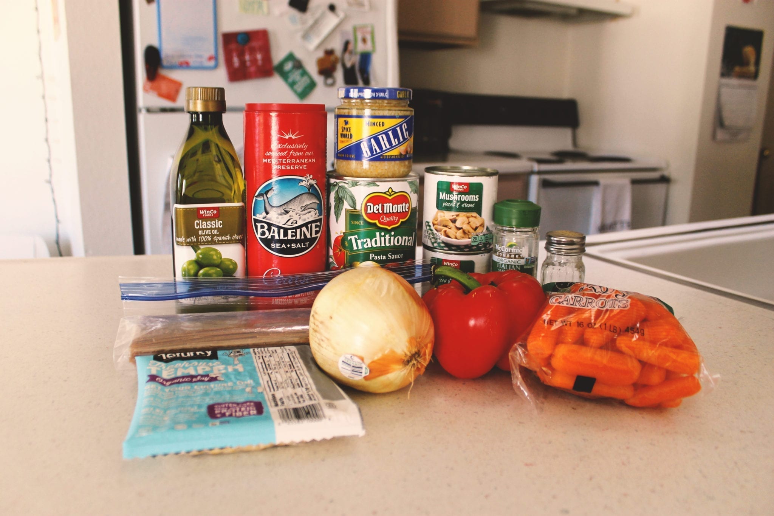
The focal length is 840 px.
The zipper seal on bag or the yellow onion, farther from camera?

The zipper seal on bag.

The green glass olive oil bottle or the bag of baby carrots, farther from camera?

The green glass olive oil bottle.

Point (284, 399) or point (262, 165), farther from camera?

Point (262, 165).

Find the real distance, not the image one, between the green glass olive oil bottle at (206, 193) and the zipper seal on bag at (247, 284).

Approximately 9.3 cm.

